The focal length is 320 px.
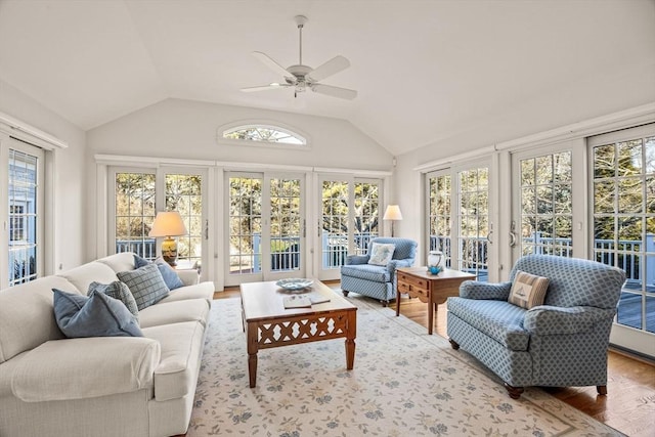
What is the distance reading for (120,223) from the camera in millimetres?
4711

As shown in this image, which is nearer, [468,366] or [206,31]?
[468,366]

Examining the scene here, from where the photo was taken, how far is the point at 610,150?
9.80 feet

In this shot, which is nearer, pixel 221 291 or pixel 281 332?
pixel 281 332

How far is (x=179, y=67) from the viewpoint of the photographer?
3875 mm

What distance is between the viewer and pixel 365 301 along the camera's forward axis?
442 centimetres

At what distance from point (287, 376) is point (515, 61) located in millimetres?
3552

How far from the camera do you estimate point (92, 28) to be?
2.78 m

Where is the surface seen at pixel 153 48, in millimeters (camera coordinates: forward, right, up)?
(3451, -1894, 1844)

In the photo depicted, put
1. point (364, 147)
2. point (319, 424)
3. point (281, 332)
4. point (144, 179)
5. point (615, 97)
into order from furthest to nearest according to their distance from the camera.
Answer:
point (364, 147)
point (144, 179)
point (615, 97)
point (281, 332)
point (319, 424)

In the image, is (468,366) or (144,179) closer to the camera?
(468,366)

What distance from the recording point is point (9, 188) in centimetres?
306

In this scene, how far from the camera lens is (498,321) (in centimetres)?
223

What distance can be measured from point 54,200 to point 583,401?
208 inches

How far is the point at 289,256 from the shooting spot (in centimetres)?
556

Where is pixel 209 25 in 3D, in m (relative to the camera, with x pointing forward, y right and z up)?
(3.03, -1.12, 1.84)

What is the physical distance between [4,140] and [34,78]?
636 millimetres

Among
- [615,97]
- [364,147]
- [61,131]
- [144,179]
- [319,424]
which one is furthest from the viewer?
[364,147]

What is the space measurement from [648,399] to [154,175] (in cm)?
581

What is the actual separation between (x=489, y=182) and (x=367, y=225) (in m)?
2.41

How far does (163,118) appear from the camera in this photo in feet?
15.7

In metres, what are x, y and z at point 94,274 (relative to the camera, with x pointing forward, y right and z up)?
(2.51, -1.83, -0.44)

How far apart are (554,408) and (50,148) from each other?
523cm
